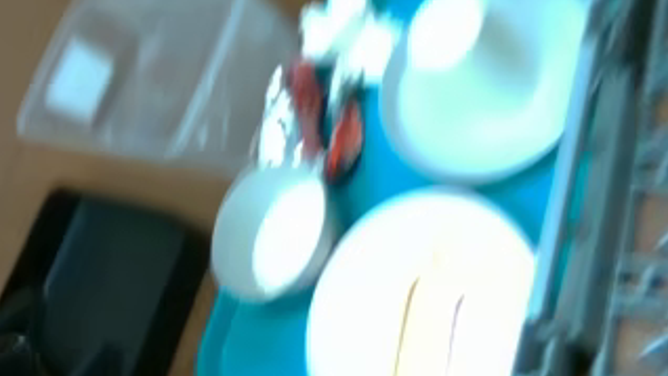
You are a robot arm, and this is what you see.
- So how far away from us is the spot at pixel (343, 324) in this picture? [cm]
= 52
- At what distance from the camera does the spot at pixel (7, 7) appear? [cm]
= 94
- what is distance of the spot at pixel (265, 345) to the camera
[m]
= 0.57
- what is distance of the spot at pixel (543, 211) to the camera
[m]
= 0.46
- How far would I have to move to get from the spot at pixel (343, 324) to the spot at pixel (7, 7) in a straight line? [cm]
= 72
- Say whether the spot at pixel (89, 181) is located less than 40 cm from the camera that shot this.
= Nope.
